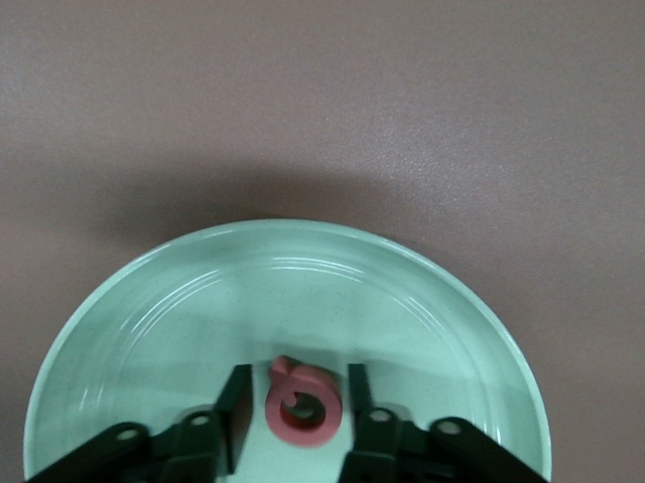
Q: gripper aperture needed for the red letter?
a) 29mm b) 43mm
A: a
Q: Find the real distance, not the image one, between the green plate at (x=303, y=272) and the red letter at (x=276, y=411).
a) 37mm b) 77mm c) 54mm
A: c
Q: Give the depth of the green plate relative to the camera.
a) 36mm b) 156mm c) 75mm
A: b
